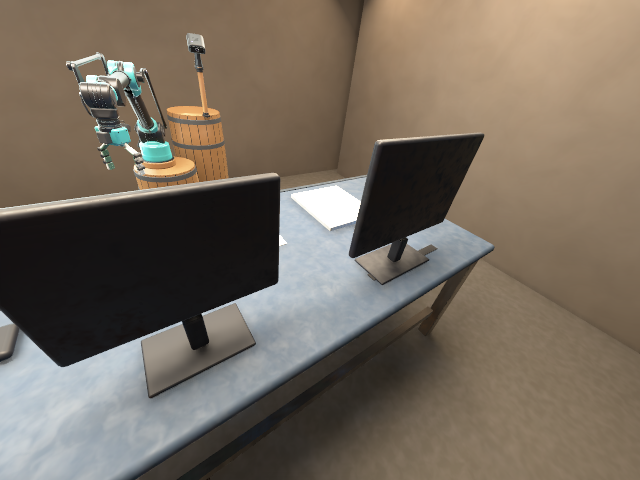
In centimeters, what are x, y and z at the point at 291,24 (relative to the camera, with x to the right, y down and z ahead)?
(-30.6, -231.2, 261.5)

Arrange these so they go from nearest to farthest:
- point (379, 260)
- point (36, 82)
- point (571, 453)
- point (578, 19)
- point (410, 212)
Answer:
point (410, 212), point (379, 260), point (571, 453), point (578, 19), point (36, 82)

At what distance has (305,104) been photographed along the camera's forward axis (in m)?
3.187

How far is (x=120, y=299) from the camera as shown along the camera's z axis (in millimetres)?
469

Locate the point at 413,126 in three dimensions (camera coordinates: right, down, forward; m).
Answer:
(1.033, -1.254, 2.692)

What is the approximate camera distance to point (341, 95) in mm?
3416

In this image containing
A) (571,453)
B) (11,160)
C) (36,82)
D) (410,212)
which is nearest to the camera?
(410,212)

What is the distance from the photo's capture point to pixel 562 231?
1.917 metres

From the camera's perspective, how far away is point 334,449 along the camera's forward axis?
3.678 feet

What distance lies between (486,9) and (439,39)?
1.279 ft

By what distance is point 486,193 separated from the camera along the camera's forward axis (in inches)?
89.80

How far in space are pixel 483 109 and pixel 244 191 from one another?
2.500 m

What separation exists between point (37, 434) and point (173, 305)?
358 millimetres

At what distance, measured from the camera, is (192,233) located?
48.0cm

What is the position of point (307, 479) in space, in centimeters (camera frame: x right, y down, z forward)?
(-5.3, 101.3, 103.1)

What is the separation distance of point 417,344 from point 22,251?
1.783m

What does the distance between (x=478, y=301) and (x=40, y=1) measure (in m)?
3.897

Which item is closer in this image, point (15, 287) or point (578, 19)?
point (15, 287)

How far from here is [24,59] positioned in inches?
70.06

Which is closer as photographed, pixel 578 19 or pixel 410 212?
pixel 410 212

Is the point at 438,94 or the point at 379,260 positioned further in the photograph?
the point at 438,94

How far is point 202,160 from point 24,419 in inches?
67.32

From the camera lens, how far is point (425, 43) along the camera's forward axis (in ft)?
7.772
